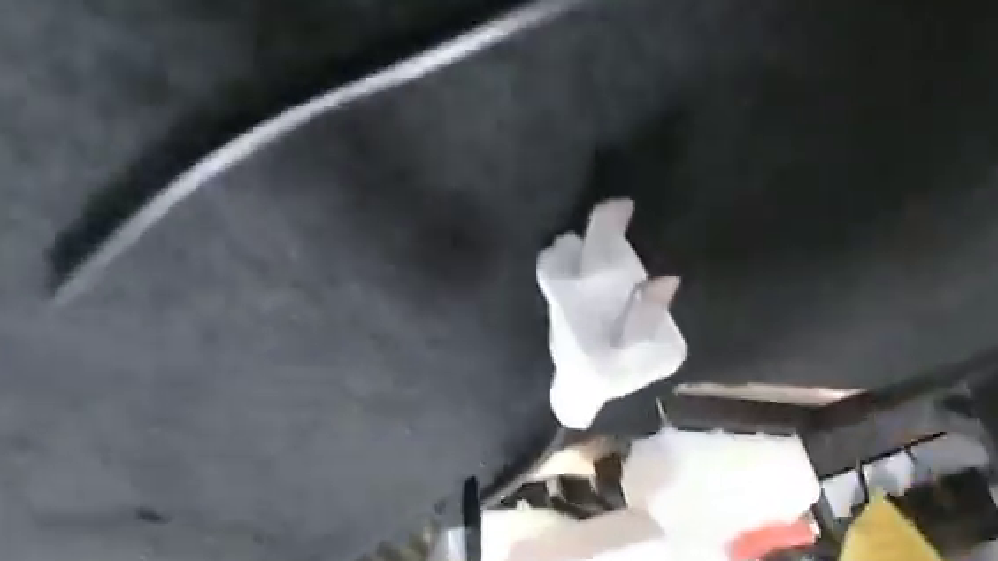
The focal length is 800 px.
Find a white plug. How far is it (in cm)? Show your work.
Position in the image: (616, 340)
Endpoints: (599, 203), (620, 395)
Apparent size = √((620 - 599)² + (395 - 203)²) = 193 px
Physical size ≈ 2.8 cm
Depth = focal length × physical size / apparent size = 800 × 2.8 / 193 = 11.6 cm
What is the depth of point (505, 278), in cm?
12.6
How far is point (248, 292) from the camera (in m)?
0.115
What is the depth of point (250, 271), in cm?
11.1
